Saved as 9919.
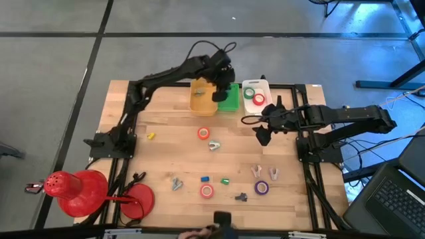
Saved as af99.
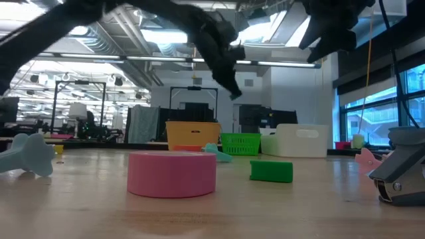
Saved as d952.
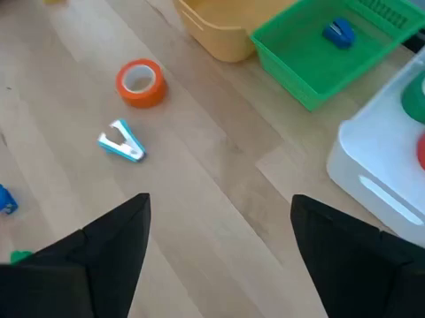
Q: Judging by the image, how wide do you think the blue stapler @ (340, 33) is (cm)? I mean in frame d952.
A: 3.5
